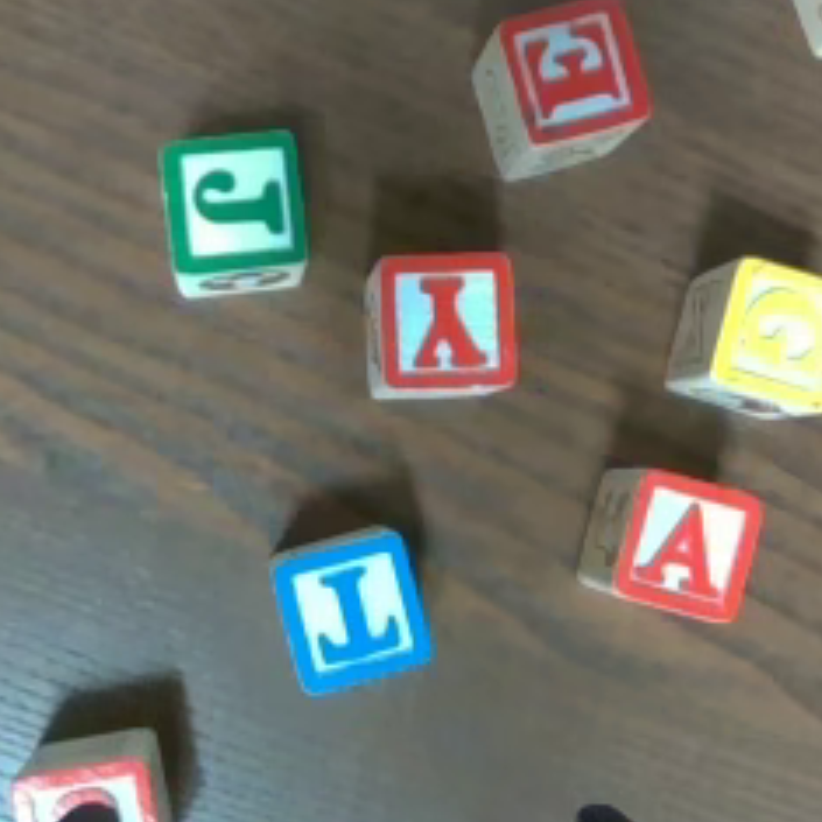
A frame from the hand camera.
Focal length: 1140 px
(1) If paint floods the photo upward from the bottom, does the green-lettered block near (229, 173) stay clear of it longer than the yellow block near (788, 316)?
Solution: Yes.
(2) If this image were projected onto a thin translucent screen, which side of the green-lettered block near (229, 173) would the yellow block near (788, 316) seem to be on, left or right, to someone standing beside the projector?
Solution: Right.
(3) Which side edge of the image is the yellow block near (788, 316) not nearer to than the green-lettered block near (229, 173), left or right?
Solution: Left.
